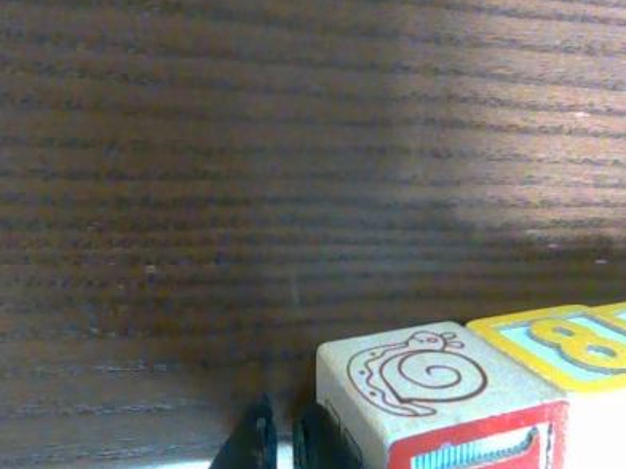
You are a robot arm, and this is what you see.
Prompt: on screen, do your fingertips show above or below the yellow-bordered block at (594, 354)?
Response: below

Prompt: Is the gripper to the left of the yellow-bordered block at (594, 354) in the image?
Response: yep

